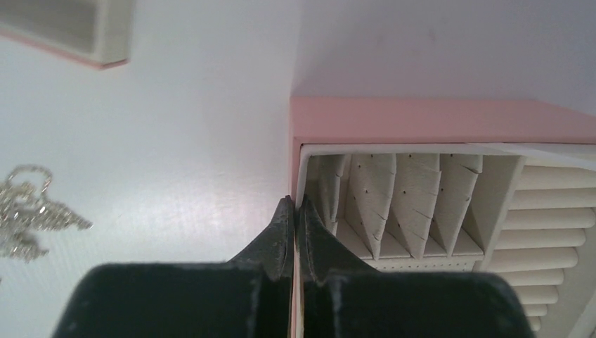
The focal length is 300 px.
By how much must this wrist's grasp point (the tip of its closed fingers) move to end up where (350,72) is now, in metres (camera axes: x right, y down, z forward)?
(0.033, -0.077, 0.041)

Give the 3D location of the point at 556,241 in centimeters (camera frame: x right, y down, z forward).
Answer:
(14.0, 3.9, 16.4)

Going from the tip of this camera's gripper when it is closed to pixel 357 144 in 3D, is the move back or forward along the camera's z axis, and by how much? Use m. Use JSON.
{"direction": "back", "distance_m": 0.031}

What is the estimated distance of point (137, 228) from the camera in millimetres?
232

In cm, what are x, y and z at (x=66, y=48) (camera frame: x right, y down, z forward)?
(-11.7, -6.0, 14.9)

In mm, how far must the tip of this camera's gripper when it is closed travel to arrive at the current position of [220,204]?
97

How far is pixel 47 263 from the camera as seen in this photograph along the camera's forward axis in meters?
0.241

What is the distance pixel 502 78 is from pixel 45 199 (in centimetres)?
32.8

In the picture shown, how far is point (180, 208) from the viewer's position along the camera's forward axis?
22.6 cm

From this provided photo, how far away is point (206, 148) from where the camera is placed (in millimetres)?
206

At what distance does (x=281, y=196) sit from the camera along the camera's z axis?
8.89 inches

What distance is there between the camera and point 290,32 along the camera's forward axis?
0.585 ft

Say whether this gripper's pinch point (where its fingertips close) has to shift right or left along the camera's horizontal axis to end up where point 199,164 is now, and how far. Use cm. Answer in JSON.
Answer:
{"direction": "left", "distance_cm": 6.9}

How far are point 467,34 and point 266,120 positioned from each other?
0.136m

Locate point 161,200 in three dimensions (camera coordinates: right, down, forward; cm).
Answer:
(-10.2, 2.3, 22.2)

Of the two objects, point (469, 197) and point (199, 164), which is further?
point (199, 164)

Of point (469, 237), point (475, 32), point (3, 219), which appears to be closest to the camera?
point (469, 237)

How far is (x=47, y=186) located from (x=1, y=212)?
1.74 inches

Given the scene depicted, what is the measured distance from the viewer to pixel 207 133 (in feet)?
0.663

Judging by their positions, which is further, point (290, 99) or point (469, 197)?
point (290, 99)

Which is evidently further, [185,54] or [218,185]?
[218,185]

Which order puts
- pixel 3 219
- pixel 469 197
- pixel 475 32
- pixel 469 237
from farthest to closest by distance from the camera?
pixel 3 219 → pixel 475 32 → pixel 469 237 → pixel 469 197

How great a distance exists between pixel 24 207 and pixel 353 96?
0.248m

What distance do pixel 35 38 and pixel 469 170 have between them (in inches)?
8.53

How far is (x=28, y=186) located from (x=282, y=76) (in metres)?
0.194

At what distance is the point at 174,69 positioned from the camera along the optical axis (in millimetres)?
183

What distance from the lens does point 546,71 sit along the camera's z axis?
197 millimetres
